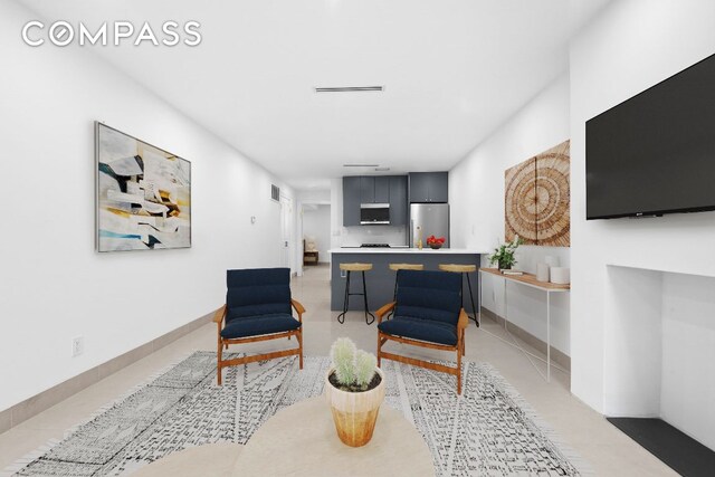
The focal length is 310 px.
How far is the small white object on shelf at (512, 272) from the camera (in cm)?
342.6
